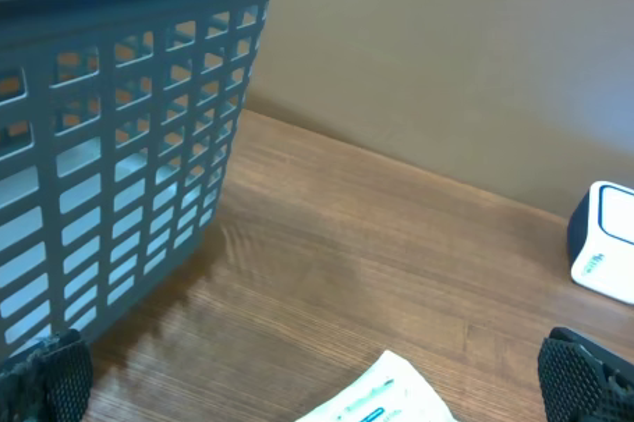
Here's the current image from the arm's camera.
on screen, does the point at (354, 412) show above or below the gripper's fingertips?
Below
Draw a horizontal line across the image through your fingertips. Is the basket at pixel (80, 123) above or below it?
Above
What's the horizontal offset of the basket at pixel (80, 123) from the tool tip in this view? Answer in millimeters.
Left: 113 mm
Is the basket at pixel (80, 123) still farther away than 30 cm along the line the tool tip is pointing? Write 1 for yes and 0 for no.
0
